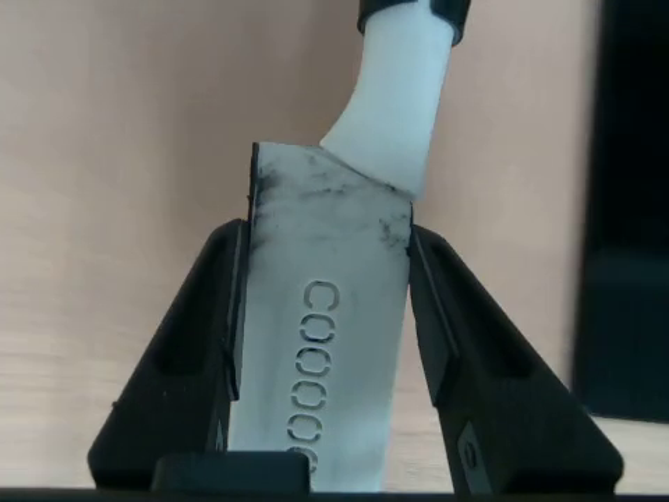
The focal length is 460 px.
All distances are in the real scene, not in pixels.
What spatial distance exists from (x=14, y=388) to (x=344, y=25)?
22.2 cm

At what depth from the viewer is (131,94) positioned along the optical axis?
197mm

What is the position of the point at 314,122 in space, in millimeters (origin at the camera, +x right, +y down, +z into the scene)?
(-9, -58, 202)

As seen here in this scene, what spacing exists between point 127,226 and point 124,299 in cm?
3.3

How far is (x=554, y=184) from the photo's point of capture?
223 mm

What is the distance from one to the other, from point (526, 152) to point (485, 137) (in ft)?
0.068

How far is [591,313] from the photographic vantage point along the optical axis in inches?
8.68

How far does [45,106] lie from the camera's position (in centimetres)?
19.5

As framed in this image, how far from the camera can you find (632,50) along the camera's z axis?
0.220 m

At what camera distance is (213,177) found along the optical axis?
0.205m

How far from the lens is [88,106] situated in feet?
0.650

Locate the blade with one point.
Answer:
(324,209)

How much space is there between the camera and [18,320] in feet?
0.622

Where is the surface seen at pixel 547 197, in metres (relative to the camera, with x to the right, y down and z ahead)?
(0.100, -0.025, 0.222)

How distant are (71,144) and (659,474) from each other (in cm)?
30.9
